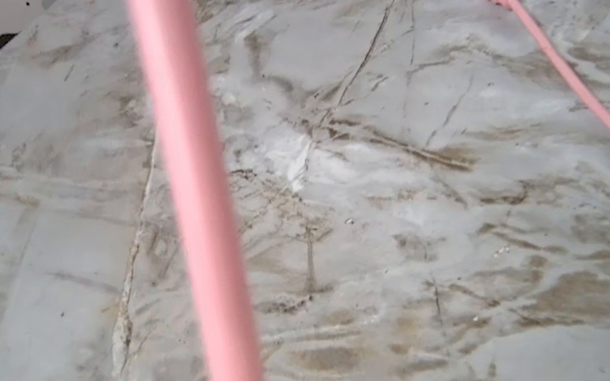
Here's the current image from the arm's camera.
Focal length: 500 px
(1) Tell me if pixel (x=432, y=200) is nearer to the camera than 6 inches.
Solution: no
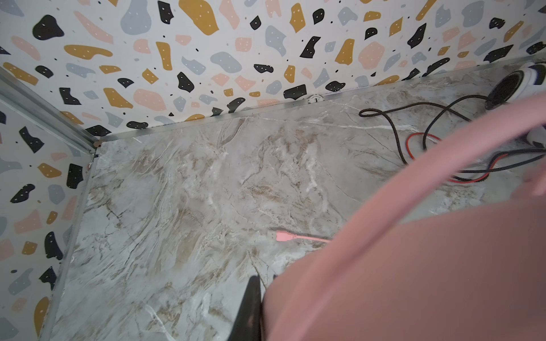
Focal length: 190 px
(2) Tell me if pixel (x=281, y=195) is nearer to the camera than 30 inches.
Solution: yes
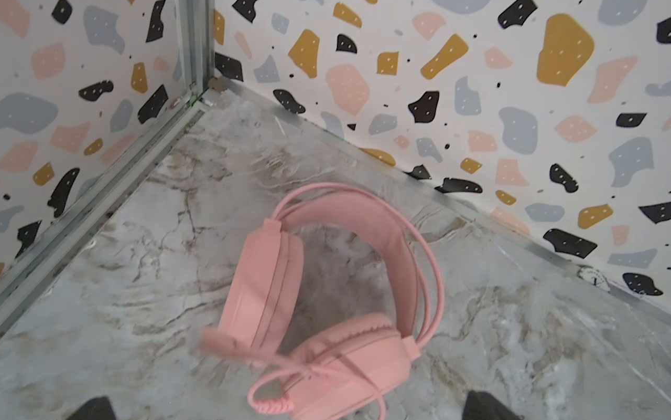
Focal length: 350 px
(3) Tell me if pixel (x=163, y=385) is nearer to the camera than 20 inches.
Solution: yes
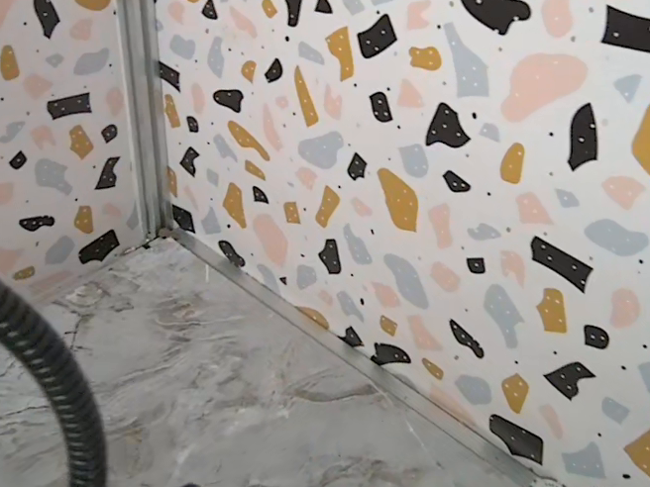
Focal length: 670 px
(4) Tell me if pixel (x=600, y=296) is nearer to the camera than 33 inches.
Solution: yes
